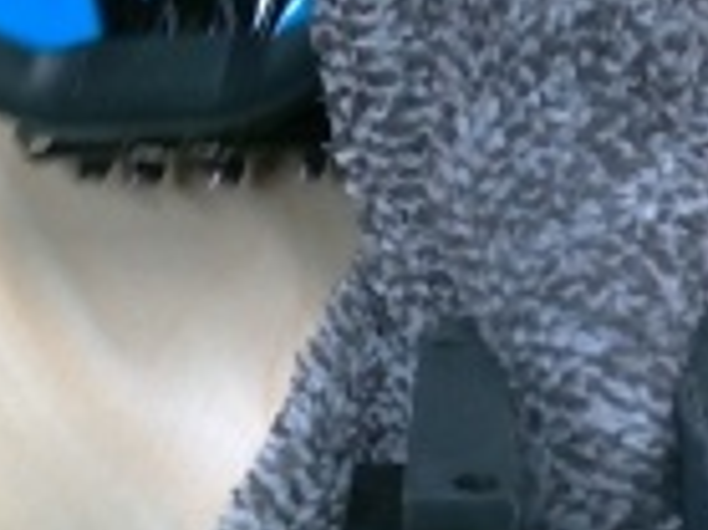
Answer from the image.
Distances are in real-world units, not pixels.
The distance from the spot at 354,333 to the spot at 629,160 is 30 mm.
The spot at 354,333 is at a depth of 100 mm.
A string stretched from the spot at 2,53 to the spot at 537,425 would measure 78 mm.
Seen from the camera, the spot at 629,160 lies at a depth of 83 mm.
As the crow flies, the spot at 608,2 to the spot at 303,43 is 42 mm.
